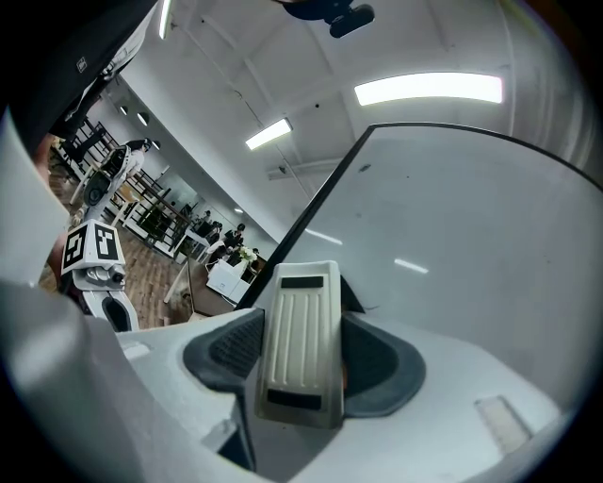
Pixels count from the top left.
Let me know the depth of pixel (185, 163). Answer in metres. Use a full sentence.
Answer:
Measured from the camera, pixel (185, 163) is 3.52 m away.
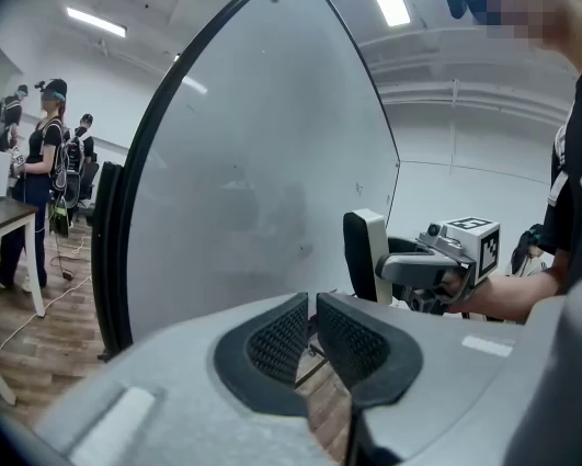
Let me know the depth of pixel (401, 126). Answer in metres. Use a full sentence.
Answer:
Measured from the camera, pixel (401, 126) is 1.72 m away.
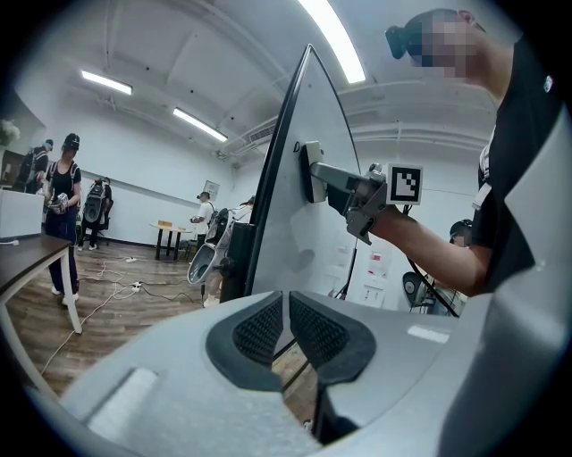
Let me know the depth of pixel (374, 278). Answer in metres. Use a full sentence.
Answer:
Measured from the camera, pixel (374, 278) is 1.62 m away.
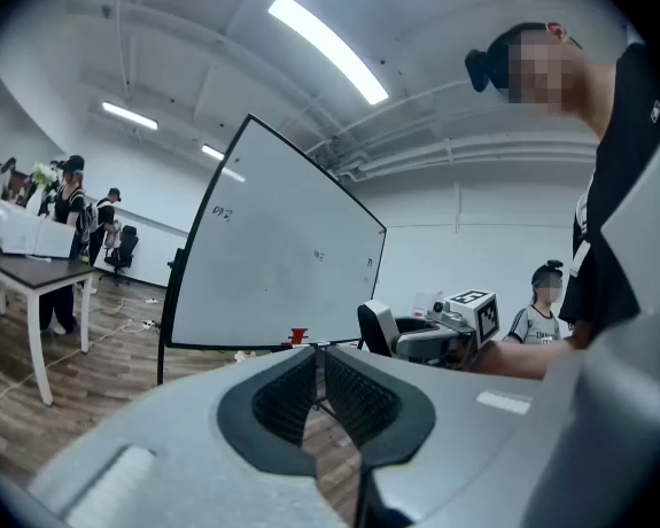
Let me know the depth of pixel (481, 237). Answer in metres. Use a full sentence.
Answer:
Measured from the camera, pixel (481, 237) is 1.59 m away.
